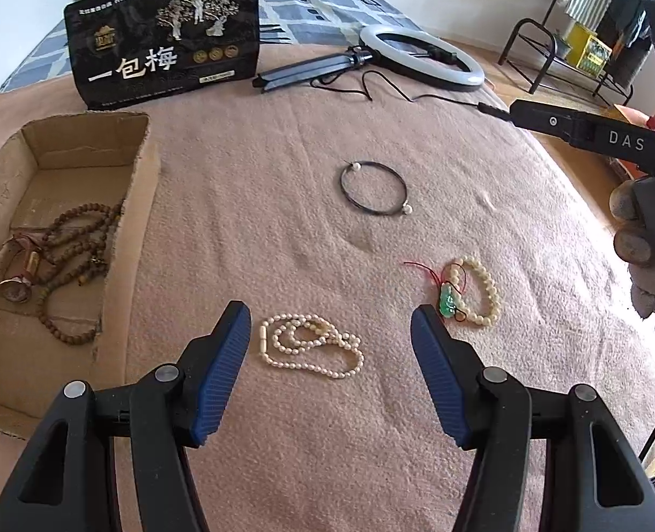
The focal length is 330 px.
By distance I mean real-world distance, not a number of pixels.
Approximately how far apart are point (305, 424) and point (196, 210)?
0.19 meters

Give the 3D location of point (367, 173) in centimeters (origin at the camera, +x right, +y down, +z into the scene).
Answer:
(4.1, -9.3, 32.4)

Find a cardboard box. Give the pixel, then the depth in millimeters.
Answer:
(134, 230), 208 millimeters

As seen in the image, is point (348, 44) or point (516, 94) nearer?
point (348, 44)

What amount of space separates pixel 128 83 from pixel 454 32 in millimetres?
1973

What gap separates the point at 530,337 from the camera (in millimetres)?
260

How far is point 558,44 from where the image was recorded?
1179mm

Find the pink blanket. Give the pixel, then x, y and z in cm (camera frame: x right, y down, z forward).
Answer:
(274, 155), at (-5.3, -10.9, 31.2)

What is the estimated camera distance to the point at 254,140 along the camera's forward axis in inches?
12.57

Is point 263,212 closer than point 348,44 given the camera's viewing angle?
Yes

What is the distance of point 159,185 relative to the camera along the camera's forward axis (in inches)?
10.60

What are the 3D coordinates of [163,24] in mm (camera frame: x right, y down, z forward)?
(-189, -265, 264)

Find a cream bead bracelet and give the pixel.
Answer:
(479, 292)

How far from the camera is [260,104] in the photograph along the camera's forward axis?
1.157ft

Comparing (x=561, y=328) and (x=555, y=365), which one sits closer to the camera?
(x=555, y=365)

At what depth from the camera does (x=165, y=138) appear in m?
0.30

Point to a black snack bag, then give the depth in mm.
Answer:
(166, 43), 283 mm

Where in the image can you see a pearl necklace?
(311, 345)

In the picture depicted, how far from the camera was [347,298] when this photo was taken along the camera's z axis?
0.822ft

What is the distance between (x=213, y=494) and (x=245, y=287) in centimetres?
15.1

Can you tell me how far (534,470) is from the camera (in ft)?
0.64

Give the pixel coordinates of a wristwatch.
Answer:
(14, 286)

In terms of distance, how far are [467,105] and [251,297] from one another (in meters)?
0.45
